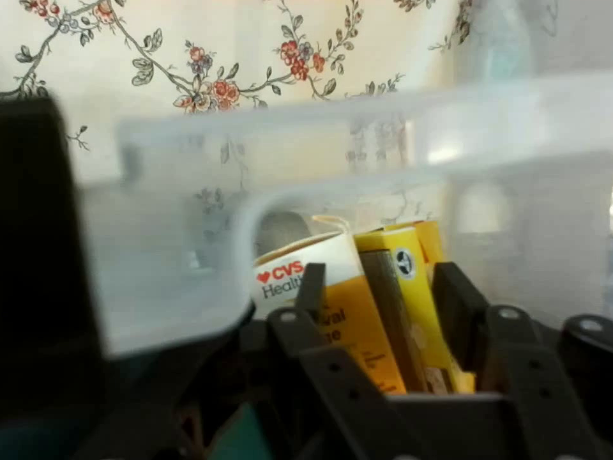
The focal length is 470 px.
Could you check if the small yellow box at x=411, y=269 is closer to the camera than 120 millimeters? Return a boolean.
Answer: False
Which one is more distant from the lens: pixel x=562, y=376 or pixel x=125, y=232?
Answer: pixel x=125, y=232
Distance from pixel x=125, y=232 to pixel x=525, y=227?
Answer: Looks like 250 millimeters.
